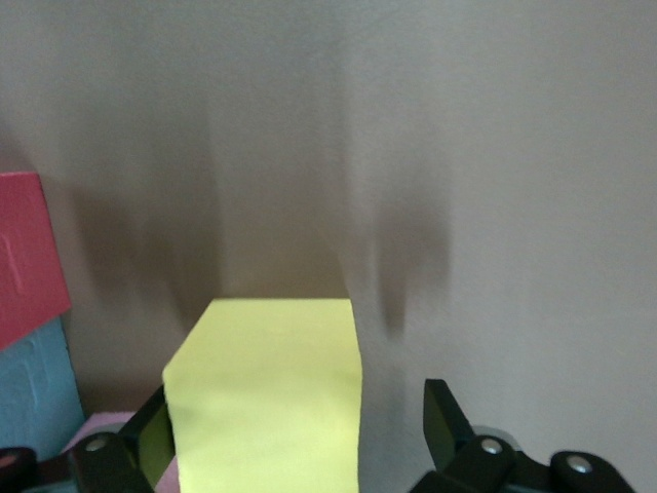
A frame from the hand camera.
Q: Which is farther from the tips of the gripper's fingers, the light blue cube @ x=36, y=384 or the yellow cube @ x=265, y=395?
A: The light blue cube.
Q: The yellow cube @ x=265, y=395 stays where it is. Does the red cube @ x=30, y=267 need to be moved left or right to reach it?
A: Right.
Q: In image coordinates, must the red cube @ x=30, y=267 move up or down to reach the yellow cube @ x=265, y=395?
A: Down.
